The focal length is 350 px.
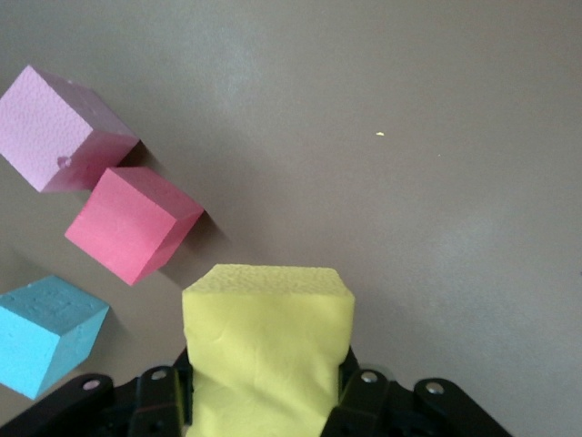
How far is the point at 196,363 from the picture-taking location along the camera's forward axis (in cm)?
12.4

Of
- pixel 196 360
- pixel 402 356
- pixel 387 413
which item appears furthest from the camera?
pixel 402 356

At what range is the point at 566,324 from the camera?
0.936 feet

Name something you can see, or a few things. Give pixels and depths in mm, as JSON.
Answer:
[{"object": "light blue cube", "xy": [47, 333], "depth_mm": 257}, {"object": "pale pink cube", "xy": [64, 127], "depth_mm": 234}, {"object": "yellow cube", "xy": [267, 350], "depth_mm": 124}, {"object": "red cube", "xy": [131, 223], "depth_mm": 242}]

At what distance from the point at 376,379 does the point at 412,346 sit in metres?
0.208

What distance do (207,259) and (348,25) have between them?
21.8 cm

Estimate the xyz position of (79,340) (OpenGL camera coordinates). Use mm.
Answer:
(-179, -99, -291)

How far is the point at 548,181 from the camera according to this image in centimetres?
27.1

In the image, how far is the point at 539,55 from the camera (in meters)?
0.259

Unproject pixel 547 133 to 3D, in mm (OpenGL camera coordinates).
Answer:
(193, 68, -266)

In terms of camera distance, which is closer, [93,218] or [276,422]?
[276,422]

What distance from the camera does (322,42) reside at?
0.270 meters

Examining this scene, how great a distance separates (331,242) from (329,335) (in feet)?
0.557

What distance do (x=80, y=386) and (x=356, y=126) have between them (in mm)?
241

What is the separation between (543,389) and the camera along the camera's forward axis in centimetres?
29.5

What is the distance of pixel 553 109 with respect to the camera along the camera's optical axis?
263mm

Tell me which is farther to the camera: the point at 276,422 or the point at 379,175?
the point at 379,175

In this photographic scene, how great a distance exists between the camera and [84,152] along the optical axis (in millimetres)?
244
